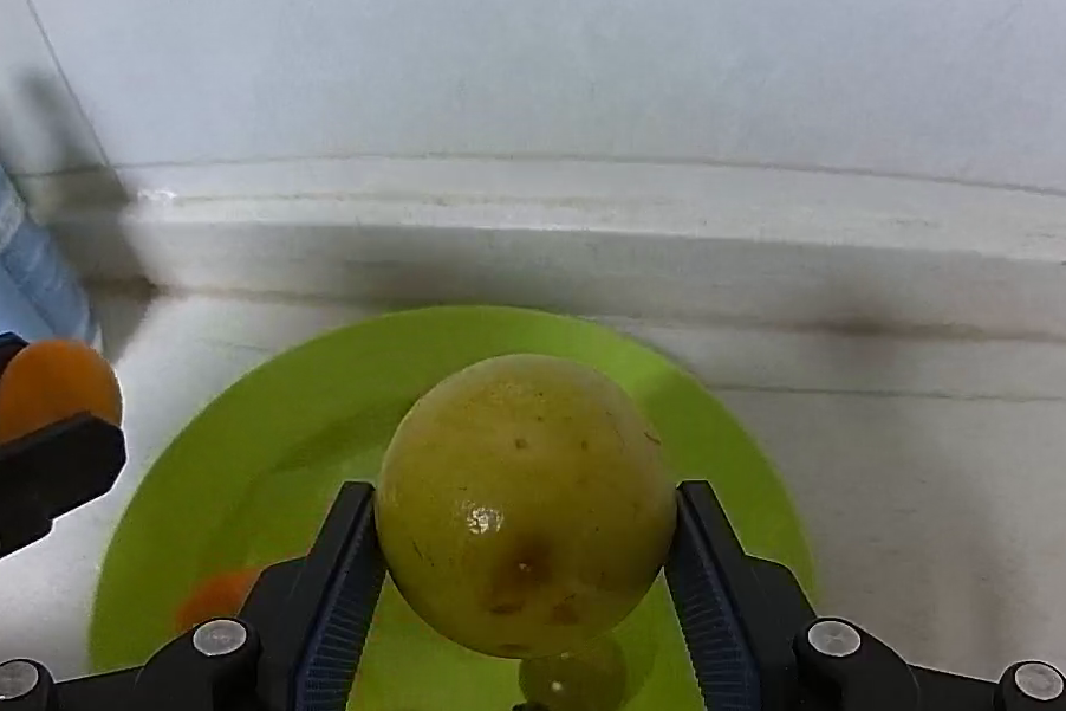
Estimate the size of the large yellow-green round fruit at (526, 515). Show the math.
True size ≈ 4.5 cm
Opposite edges: (479, 363), (568, 649)
Size in the image = sqrt((568 - 479)^2 + (649 - 363)^2) = 300 px
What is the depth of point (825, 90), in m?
0.205
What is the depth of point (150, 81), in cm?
24.4
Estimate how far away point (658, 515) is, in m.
0.101
